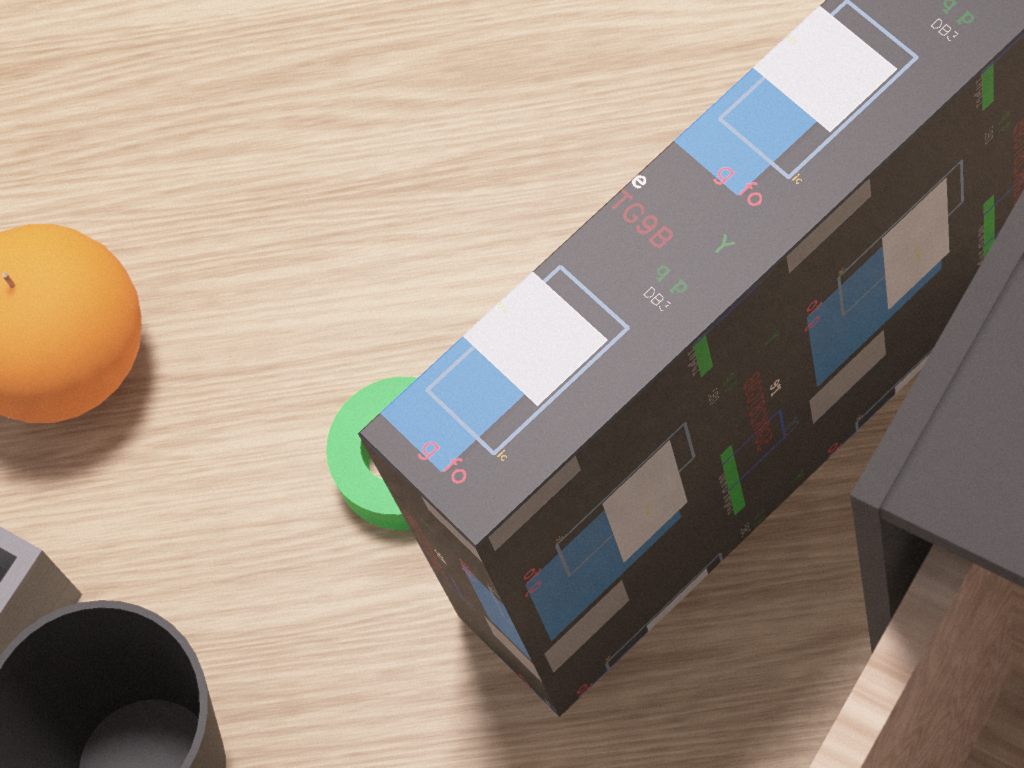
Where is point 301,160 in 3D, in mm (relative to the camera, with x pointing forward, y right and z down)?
(1265, -92, -97)

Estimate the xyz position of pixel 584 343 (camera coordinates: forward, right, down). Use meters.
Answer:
(0.988, 0.025, -0.014)

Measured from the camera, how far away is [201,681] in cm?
109.1

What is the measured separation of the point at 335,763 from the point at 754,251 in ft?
0.982

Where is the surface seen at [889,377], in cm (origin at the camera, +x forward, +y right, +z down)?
(116.0, 15.1, -0.3)

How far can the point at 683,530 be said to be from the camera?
1105 mm

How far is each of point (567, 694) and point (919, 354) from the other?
0.647 feet

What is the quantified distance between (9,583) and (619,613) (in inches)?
9.54

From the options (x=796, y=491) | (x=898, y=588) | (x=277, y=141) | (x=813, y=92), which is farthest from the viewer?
(x=277, y=141)

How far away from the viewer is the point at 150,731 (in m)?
1.170

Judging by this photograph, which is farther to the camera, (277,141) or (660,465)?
(277,141)

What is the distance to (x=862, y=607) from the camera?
114.9 cm

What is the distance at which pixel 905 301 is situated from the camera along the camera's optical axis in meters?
1.111

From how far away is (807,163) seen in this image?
1.001 m

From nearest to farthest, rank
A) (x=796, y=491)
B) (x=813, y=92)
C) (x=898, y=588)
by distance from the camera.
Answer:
1. (x=898, y=588)
2. (x=813, y=92)
3. (x=796, y=491)

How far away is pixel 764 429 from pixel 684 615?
103 mm

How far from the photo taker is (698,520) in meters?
1.110

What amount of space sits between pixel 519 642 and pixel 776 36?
0.327 metres

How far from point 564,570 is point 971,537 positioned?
55.1cm

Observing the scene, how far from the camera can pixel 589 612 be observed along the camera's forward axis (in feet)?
3.579

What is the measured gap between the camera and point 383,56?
1.279 m

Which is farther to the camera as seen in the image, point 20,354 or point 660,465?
point 20,354

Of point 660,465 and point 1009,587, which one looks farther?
point 660,465
